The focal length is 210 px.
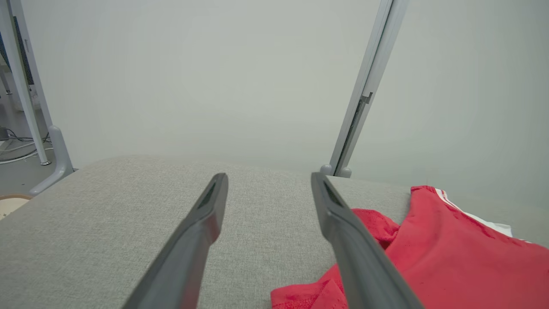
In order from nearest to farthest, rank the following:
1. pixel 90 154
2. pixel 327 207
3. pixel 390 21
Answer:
pixel 327 207
pixel 390 21
pixel 90 154

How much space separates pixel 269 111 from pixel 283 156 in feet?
0.56

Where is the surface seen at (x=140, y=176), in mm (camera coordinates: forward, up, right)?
(330, -19, -216)

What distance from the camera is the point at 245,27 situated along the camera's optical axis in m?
0.57

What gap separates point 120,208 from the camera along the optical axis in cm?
26.0

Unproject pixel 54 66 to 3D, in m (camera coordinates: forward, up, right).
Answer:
(0.601, 0.304, -0.688)

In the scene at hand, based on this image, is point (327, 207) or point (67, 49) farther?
point (67, 49)

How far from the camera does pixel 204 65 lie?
61.1cm

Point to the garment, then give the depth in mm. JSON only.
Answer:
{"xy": [450, 257], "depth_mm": 225}

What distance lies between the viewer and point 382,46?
0.59 metres

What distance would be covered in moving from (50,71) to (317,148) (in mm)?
895

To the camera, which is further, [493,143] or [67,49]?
[493,143]

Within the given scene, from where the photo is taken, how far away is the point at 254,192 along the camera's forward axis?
32.9 cm

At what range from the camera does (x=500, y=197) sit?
32.04 inches

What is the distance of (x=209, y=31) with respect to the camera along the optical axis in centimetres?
57.1

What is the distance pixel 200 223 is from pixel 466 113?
0.91 meters

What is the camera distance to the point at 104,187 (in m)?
0.29

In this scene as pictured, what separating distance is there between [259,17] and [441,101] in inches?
24.30
